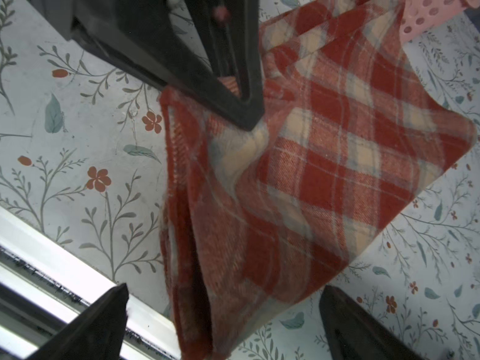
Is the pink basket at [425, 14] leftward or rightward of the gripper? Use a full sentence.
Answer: To reach the pink basket at [425, 14], the hand has to go right.
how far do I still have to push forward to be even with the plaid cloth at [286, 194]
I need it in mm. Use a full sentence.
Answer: The plaid cloth at [286, 194] lies ahead of the gripper tips, along the gripper axis, by 123 mm.
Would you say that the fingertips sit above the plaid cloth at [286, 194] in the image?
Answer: No.
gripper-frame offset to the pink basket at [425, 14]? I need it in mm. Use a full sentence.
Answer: In the end effector's frame, the offset from the fingertips to the pink basket at [425, 14] is 266 mm right, 153 mm up and 289 mm forward.
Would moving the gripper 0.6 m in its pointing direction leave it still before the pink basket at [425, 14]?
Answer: No.
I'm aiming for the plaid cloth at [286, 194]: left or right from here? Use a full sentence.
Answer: Relative to the gripper, the plaid cloth at [286, 194] is on the right.
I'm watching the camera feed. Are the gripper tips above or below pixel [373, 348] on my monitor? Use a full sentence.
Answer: The gripper tips appear above pixel [373, 348] in the photo.
